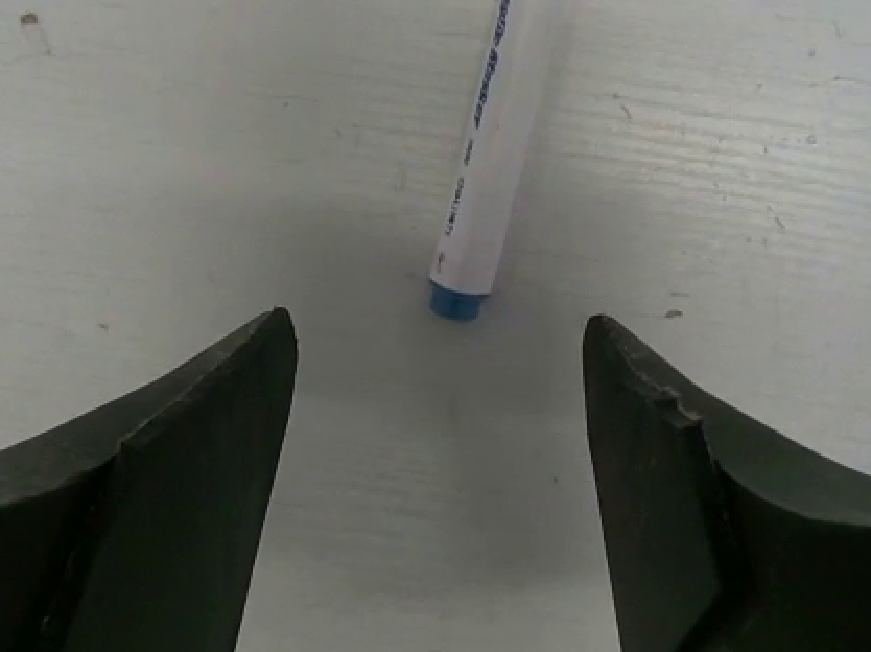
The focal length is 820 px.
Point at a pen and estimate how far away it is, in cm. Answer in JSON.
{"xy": [533, 3], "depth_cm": 15.8}
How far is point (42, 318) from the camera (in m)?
0.18
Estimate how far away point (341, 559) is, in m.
0.18
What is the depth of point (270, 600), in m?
0.19
